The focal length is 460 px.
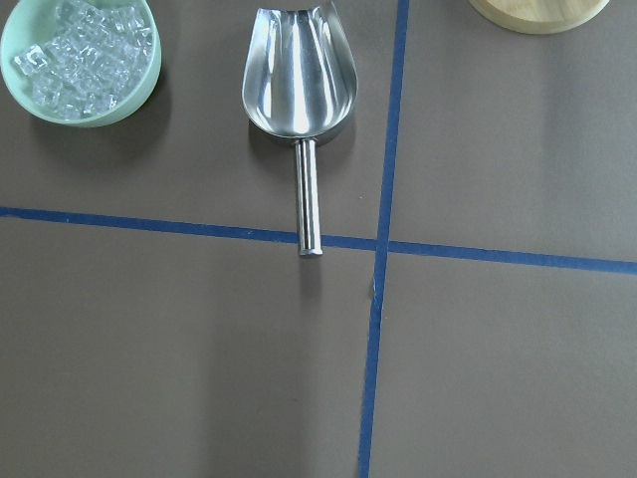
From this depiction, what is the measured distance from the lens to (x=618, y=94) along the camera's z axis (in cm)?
40.5

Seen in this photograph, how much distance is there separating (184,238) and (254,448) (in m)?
0.191

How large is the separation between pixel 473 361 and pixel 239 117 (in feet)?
0.979

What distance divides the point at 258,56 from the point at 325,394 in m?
0.296

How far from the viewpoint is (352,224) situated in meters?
0.406

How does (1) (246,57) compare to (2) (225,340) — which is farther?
(1) (246,57)

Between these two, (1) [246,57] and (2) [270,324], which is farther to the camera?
(1) [246,57]

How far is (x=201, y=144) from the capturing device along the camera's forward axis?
0.422 metres

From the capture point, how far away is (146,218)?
41.8cm

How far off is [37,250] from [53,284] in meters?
0.035

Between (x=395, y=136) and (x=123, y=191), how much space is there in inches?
9.93

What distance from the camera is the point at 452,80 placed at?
415 millimetres

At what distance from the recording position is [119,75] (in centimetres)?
39.4

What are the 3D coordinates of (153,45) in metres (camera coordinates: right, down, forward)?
(-0.135, -0.157, 0.375)

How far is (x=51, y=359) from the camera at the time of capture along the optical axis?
0.409 m

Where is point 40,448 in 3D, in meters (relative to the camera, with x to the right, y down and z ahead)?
(-0.245, 0.185, 0.401)

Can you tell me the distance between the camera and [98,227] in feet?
1.378

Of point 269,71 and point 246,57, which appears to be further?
point 246,57

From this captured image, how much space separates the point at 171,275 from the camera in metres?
0.411

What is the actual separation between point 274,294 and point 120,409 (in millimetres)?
167

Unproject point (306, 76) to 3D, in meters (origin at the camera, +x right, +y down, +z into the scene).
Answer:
(-0.012, -0.139, 0.397)
